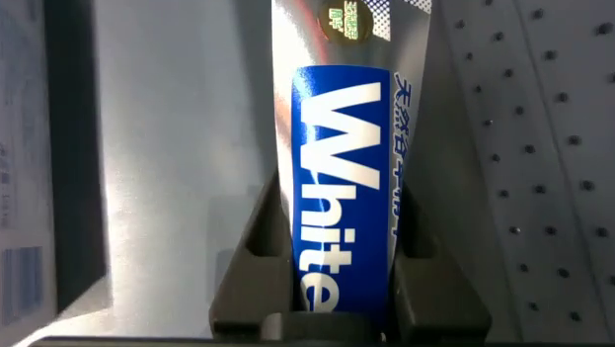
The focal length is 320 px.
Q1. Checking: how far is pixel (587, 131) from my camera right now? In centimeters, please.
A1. 18.3 cm.

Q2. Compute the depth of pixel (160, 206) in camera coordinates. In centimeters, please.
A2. Approximately 15.6 cm.

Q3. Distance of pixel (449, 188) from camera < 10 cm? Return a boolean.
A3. false

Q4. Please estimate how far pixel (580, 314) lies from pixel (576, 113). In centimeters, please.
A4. I get 11.7 cm.

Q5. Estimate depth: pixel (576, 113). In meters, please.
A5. 0.187 m.

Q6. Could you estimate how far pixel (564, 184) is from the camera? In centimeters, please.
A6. That's 19.5 cm.

